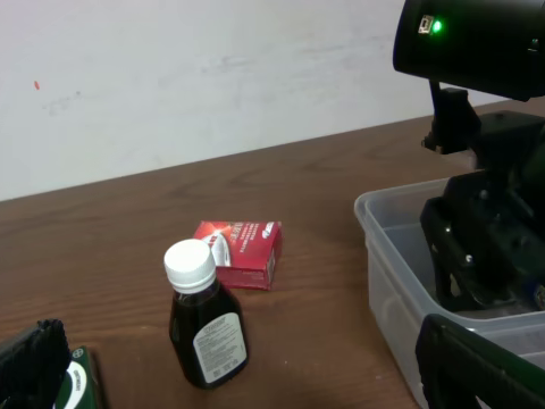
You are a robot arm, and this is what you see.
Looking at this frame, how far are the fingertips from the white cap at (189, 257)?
The white cap at (189, 257) is 128 mm away.
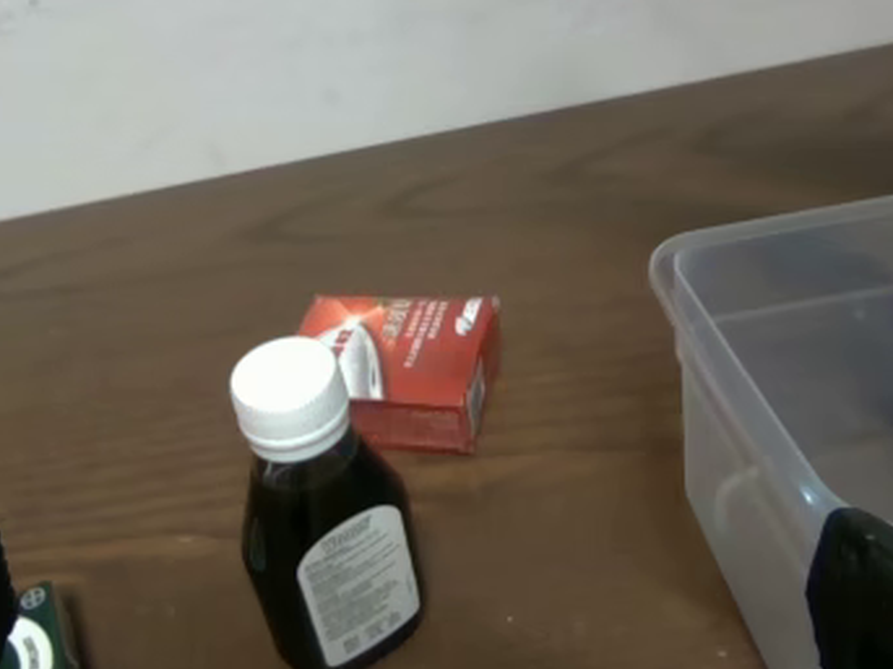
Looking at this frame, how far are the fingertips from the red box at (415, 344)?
The red box at (415, 344) is 255 mm away.
